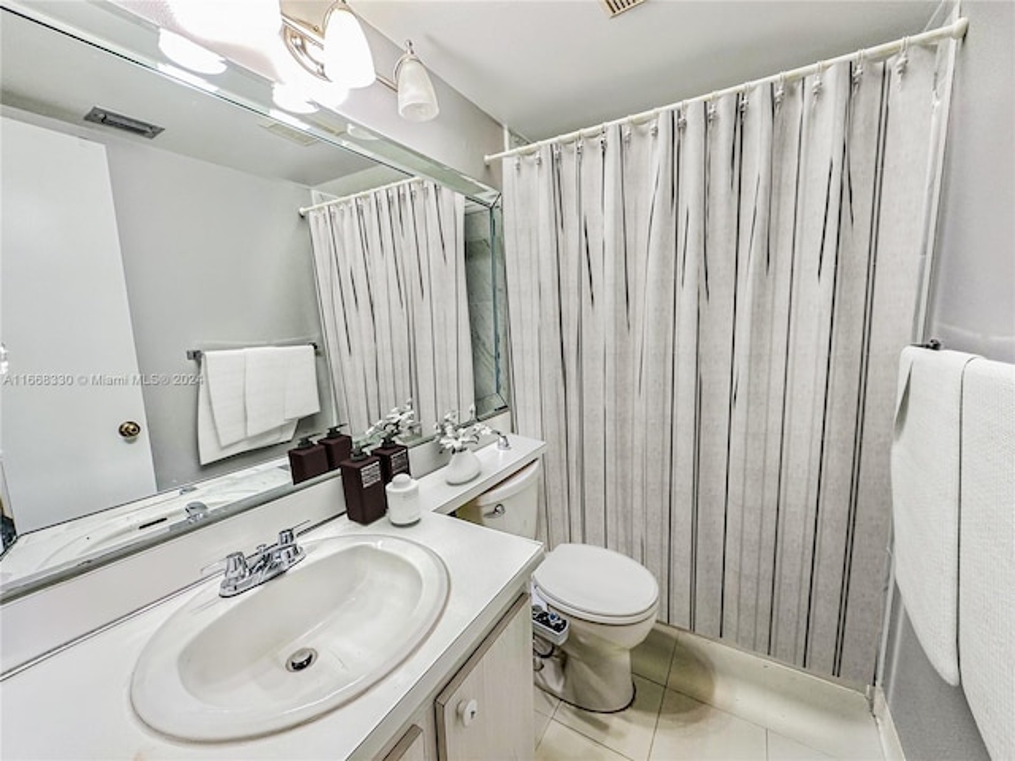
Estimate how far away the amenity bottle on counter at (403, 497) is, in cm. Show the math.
Endpoints: (402, 473), (405, 526)
Physical span ≈ 13.6 cm
Span in the image = √((405 - 402)² + (526 - 473)²) = 53 px
Focal length ≈ 410 px
Distance = focal length × physical span / span in the image = 410 × 13.6 / 53 = 105.2 cm
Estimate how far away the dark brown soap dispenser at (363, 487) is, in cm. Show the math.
Endpoints: (357, 449), (369, 524)
Physical span ≈ 19.6 cm
Span in the image = √((369 - 357)² + (524 - 449)²) = 76 px
Distance = focal length × physical span / span in the image = 410 × 19.6 / 76 = 105.7 cm
